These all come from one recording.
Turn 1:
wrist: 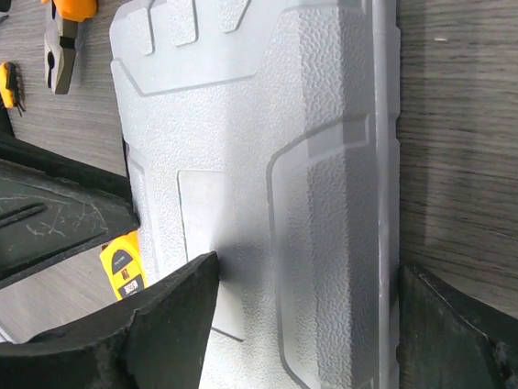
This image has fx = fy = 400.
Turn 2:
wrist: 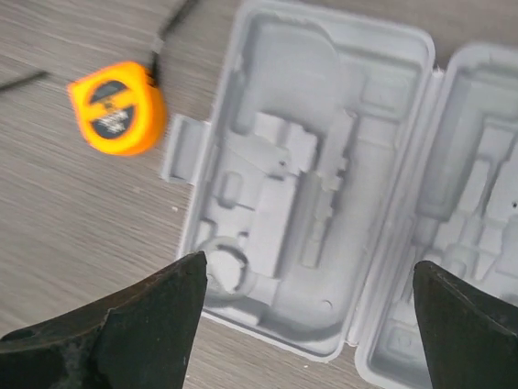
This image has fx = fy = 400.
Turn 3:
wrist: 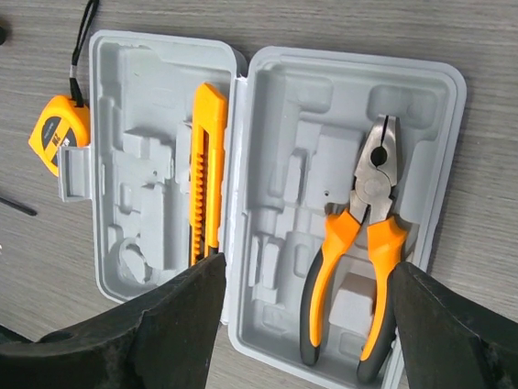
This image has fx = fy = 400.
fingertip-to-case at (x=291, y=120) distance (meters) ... 0.122
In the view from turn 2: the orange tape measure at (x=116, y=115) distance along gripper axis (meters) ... 0.144
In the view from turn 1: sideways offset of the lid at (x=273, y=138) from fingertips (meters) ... 0.010 left
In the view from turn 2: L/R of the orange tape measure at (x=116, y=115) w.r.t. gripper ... left
